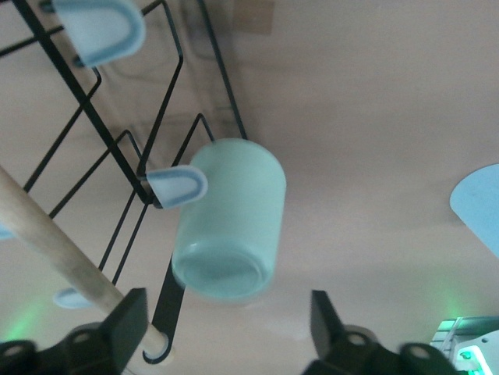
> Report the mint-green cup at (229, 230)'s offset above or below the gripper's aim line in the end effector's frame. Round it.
Up: 4cm
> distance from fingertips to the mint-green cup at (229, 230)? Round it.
About 4cm
